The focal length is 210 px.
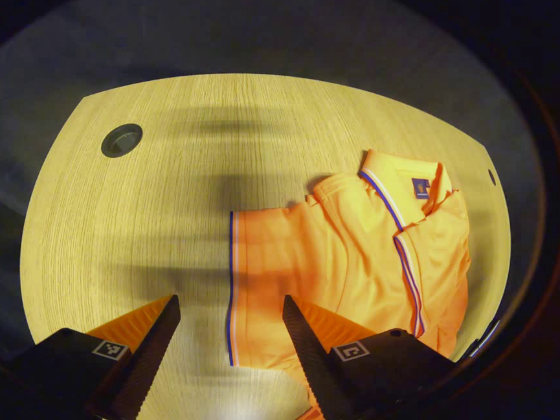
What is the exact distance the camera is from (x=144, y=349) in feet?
0.20

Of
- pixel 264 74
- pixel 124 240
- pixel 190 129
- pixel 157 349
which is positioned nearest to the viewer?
pixel 157 349

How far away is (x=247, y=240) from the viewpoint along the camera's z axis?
0.597ft

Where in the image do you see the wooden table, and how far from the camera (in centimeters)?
[140, 221], 16.5 centimeters

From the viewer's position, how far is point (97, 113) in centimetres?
20.0

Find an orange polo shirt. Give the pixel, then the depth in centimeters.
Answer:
[354,259], 19.1 centimeters

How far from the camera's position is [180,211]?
177 mm

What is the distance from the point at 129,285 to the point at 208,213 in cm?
11.3

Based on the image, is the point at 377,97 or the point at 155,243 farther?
the point at 377,97

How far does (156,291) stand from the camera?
150mm

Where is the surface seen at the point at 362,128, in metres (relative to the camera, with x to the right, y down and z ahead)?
(0.124, -0.129, 0.260)

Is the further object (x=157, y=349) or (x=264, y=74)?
(x=264, y=74)

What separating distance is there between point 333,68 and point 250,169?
254 mm

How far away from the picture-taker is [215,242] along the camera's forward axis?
6.91 inches

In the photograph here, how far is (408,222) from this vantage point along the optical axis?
0.686 ft

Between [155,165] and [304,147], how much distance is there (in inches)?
6.58

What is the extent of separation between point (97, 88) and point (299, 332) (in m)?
0.47

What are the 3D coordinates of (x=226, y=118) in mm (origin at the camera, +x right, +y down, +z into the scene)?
(-59, -127, 223)

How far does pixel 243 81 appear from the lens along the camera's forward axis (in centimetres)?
25.6
